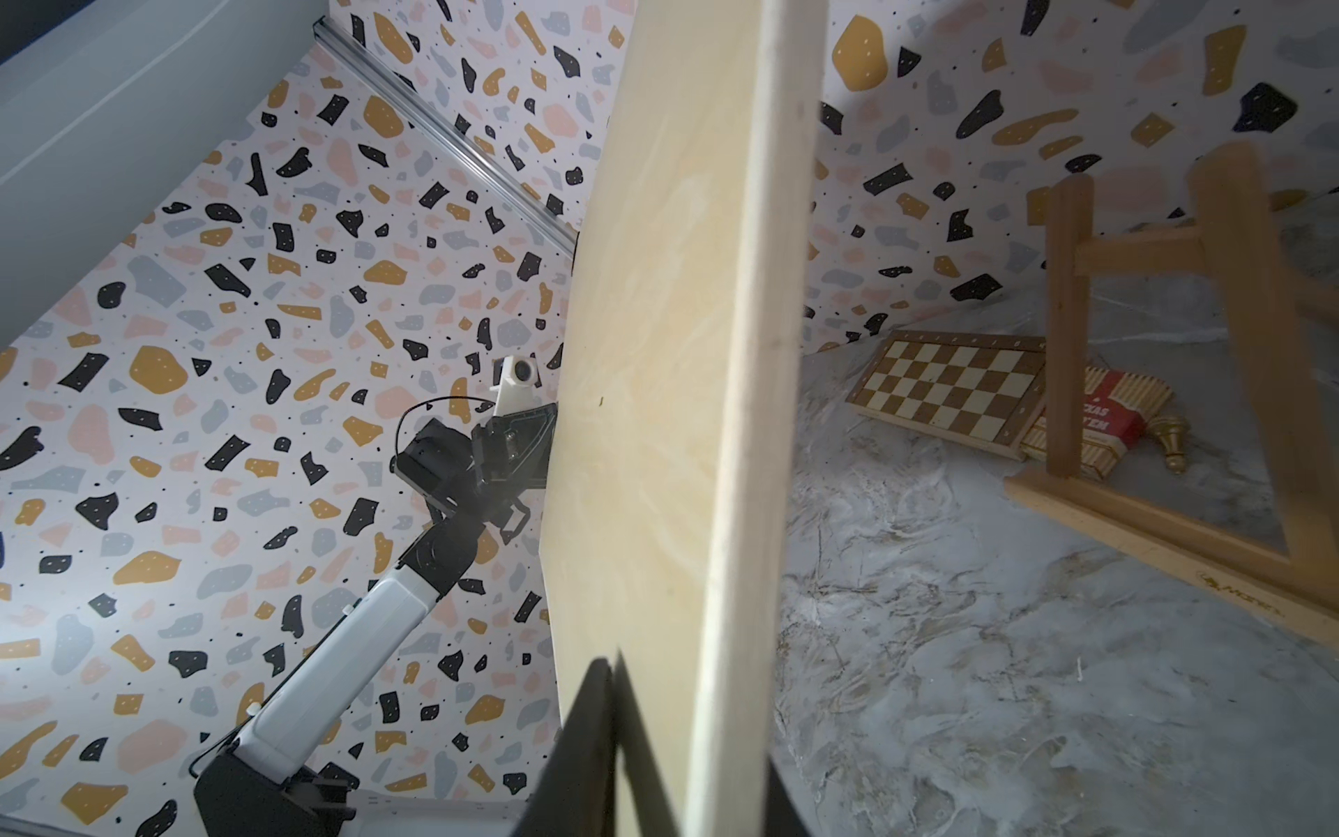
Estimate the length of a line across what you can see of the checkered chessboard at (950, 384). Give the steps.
True size ≈ 12.8 cm
Edges: (936, 435), (964, 334)
Size in the image = √((964 - 936)² + (435 - 334)²) = 105 px
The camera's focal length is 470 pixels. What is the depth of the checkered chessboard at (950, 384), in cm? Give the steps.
Depth = focal length × true size / size in the image = 470 × 12.8 / 105 = 57.3 cm
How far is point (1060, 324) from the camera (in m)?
0.321
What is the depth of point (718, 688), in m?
0.062
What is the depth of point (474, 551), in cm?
50.5
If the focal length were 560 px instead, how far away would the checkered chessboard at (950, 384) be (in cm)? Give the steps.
Depth = focal length × true size / size in the image = 560 × 12.8 / 105 = 68.3 cm
